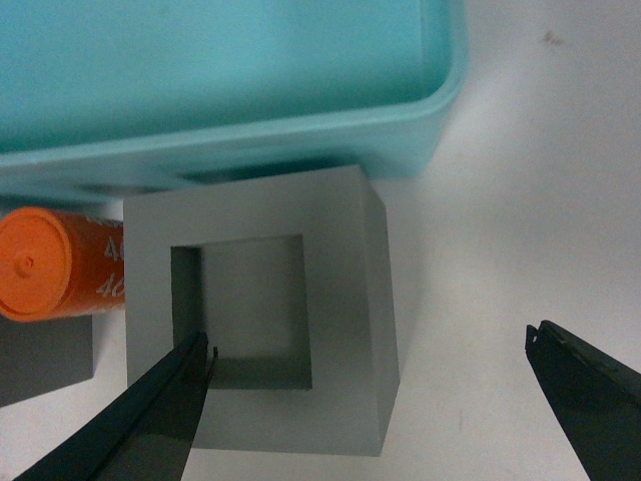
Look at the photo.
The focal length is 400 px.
How far ahead of the fingertips, in the direction they point, is the orange cylinder near (61,258)? No need to be exact. 2 inches
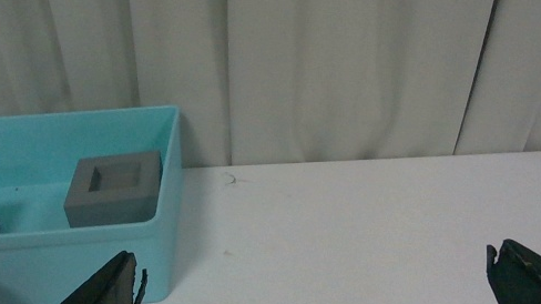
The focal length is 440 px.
How far ahead of the fingertips, in the direction they point, is the square-recess cube near (113,189)? No need to be exact. 12 inches
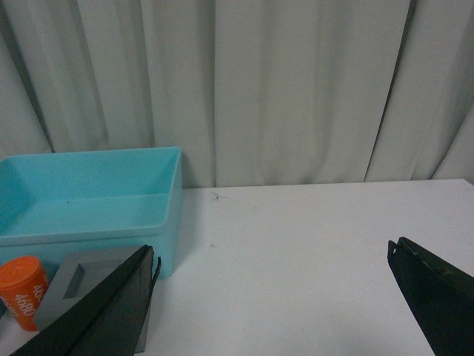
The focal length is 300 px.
How far ahead of the fingertips, in the direction they point, is the orange cylinder near (24,278)? No need to be exact. 6 inches
